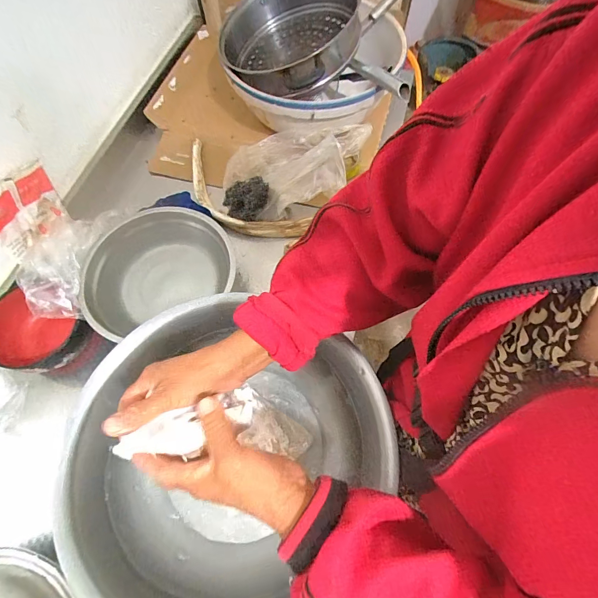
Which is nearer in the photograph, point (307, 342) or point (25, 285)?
point (307, 342)

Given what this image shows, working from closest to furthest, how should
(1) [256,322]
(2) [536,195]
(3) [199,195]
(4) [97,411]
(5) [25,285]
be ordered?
(2) [536,195], (1) [256,322], (4) [97,411], (5) [25,285], (3) [199,195]

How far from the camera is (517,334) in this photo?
20.4 cm

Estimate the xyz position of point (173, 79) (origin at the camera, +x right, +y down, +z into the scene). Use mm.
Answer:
(-297, -521, 812)

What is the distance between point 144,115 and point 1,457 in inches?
28.20

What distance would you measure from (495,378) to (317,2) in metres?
0.899

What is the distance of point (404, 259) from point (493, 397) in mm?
139

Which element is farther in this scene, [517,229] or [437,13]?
[437,13]

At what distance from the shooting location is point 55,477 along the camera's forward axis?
571 millimetres

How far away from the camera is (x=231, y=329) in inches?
20.84

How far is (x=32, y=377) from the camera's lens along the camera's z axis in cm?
55.5

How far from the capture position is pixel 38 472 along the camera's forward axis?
0.557 metres

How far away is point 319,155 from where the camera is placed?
64.1 cm

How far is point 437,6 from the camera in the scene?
60.17 inches

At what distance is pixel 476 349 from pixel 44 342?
70.0cm

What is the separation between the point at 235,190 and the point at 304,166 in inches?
5.47

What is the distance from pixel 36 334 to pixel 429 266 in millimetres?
671

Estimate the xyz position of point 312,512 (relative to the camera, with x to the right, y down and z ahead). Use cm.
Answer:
(1.1, 16.3, 25.4)

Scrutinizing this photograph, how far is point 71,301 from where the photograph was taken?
1.694 ft

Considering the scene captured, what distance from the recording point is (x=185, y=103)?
80.8 centimetres

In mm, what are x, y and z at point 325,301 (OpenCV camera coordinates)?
(26, 3, 338)

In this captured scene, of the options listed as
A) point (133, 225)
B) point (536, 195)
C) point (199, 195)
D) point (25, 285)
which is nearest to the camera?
point (536, 195)

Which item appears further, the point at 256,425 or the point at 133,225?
the point at 133,225
